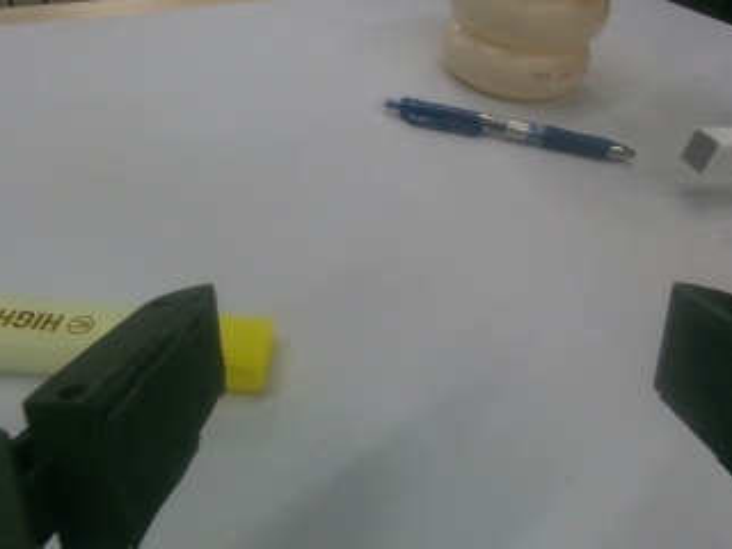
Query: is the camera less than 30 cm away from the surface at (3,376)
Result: yes
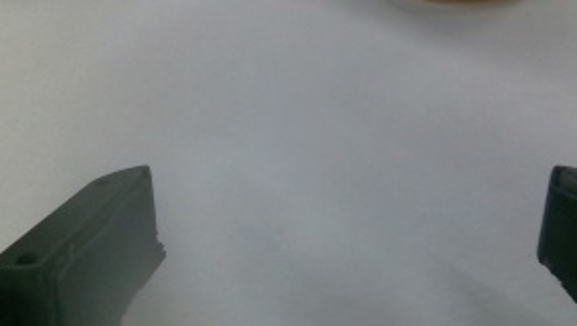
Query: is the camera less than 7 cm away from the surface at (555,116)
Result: no
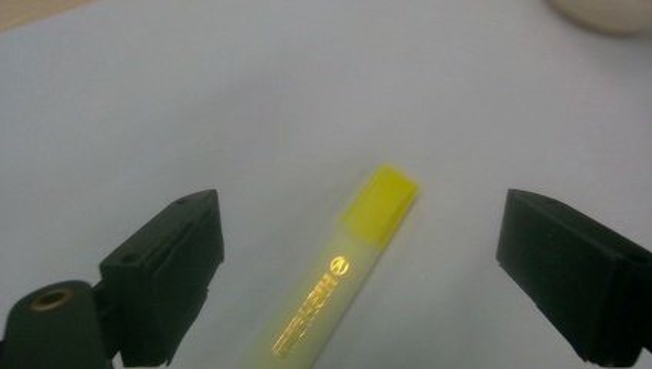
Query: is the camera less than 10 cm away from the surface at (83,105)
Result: no
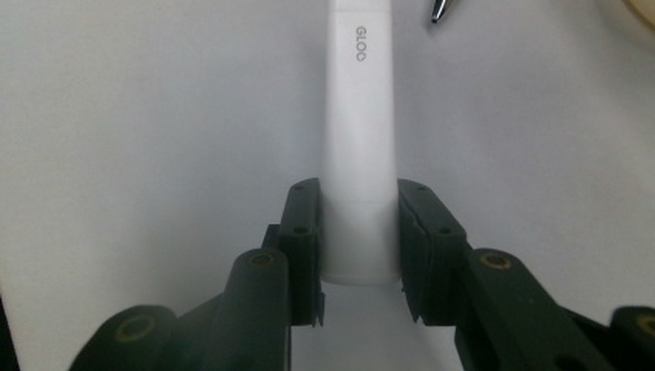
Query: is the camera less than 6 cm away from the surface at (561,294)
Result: no
